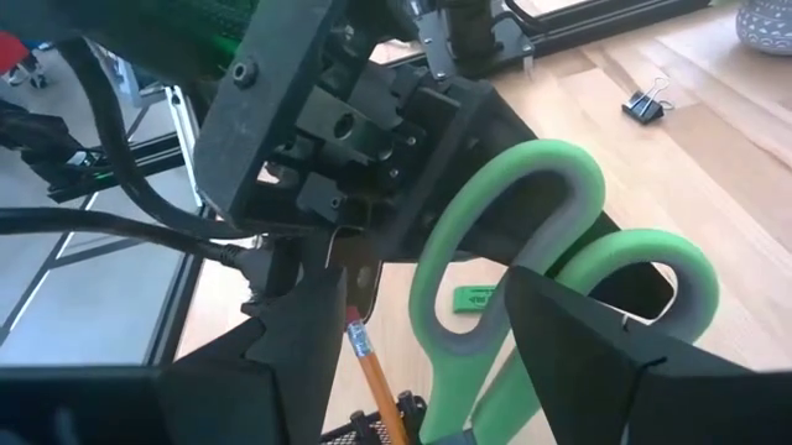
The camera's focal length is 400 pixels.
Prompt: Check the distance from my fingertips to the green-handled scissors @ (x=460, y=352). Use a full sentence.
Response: Distance from the claw tips to the green-handled scissors @ (x=460, y=352) is estimated at 2.5cm.

